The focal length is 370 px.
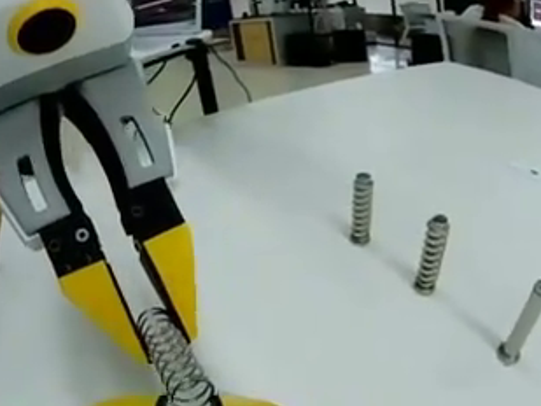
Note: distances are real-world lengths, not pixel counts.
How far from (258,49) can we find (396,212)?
5.149m

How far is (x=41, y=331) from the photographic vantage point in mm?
228

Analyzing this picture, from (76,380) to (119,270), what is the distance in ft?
0.372

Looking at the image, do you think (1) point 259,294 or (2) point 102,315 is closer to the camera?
(2) point 102,315

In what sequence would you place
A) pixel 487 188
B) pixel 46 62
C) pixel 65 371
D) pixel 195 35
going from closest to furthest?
pixel 46 62
pixel 65 371
pixel 487 188
pixel 195 35

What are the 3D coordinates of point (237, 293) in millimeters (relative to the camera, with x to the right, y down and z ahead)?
(-23, 64, 259)

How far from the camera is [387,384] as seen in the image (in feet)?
0.608

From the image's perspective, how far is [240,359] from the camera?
20.8cm

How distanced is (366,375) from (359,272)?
89 millimetres

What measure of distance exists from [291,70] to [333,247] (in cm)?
466.7

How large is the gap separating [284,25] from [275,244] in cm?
506.0

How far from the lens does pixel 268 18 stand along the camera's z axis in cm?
465.5

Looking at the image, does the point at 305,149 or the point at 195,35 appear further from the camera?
the point at 195,35

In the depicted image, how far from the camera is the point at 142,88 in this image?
0.159 metres

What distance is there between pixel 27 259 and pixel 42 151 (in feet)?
0.802

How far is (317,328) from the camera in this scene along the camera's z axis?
226mm

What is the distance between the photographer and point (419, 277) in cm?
24.2

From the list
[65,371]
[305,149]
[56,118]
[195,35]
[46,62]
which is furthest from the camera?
[195,35]

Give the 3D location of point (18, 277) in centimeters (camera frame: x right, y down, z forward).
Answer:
(-23.6, 6.9, 28.8)

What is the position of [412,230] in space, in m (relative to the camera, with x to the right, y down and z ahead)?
(0.125, 0.021, 0.308)

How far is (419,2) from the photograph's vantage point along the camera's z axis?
4.552 metres

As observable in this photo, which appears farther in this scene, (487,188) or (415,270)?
(487,188)

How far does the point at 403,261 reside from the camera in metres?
0.274
